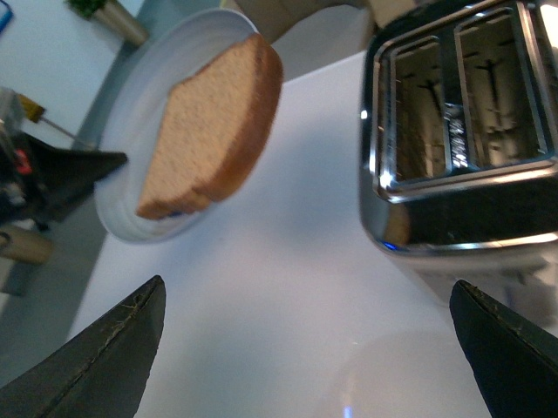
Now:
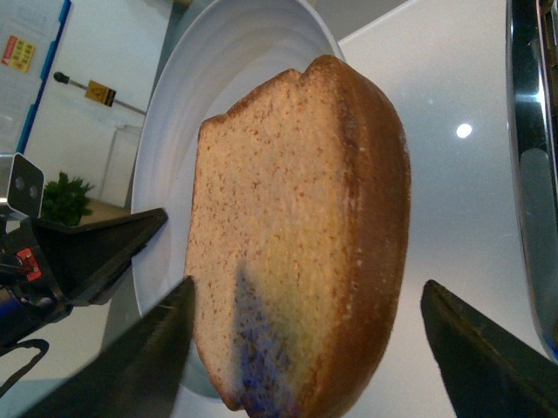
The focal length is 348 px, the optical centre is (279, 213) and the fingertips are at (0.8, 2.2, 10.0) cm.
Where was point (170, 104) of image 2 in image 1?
[138, 91]
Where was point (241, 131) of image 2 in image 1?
[204, 78]
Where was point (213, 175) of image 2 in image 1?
[179, 109]
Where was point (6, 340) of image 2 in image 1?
out of view
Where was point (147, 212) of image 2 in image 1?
[112, 154]
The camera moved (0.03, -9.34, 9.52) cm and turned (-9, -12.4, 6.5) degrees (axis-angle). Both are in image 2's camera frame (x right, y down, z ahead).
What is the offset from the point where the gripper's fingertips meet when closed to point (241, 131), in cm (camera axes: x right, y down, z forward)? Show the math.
Same point in image 1: (204, 78)
Lens distortion: small
With the camera's turn undone = (204, 78) rotated by (9, 12.4, -6.5) degrees = (259, 21)
Parallax in y = 21 - 131 = -110 px
Pixels from centre = 21 - 213 = -192 px
Depth = (focal length · move down - pixels from centre · move ahead) / parallax = (348 · (-9.34) - (-192) · 9.52) / (-110) = (-3250.32 - (-1827.84)) / (-110) = -1422.48 / (-110) = 12.9 cm
Right of the camera = (x - centre x) · depth / focal length = (241 - 279) · 12.9 / 348 = -1.4 cm
Down from the camera = (y - centre y) · depth / focal length = (131 - 213) · 12.9 / 348 = -3.0 cm
From the fingertips = (right, down, depth) - fingertips = (-1.4, -3.0, 12.9) - (0.8, 2.2, 10.0) = (-2.2, -5.2, 2.9) cm
Between the fingers? no
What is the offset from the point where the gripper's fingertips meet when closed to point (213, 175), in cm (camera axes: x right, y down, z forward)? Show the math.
Same point in image 1: (179, 109)
Lens distortion: small
With the camera's turn undone = (179, 109) rotated by (9, 12.4, -6.5) degrees = (239, 60)
Parallax in y = 60 - 175 = -115 px
Pixels from centre = 60 - 213 = -153 px
Depth = (focal length · move down - pixels from centre · move ahead) / parallax = (348 · (-9.34) - (-153) · 9.52) / (-115) = (-3250.32 - (-1456.56)) / (-115) = -1793.76 / (-115) = 15.6 cm
Right of the camera = (x - centre x) · depth / focal length = (213 - 279) · 15.6 / 348 = -3.0 cm
Down from the camera = (y - centre y) · depth / focal length = (175 - 213) · 15.6 / 348 = -1.7 cm
From the fingertips = (right, down, depth) - fingertips = (-3.0, -1.7, 15.6) - (0.8, 2.2, 10.0) = (-3.8, -3.9, 5.6) cm
Between the fingers? no
